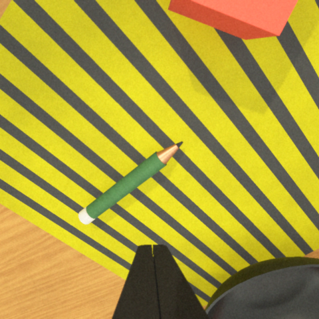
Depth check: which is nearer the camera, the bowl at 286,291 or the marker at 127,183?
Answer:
the marker
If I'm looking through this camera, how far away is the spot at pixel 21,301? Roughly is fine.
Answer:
23 cm
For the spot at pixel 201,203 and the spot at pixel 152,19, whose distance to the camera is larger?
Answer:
the spot at pixel 201,203
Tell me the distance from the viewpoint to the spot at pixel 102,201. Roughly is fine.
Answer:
16 cm
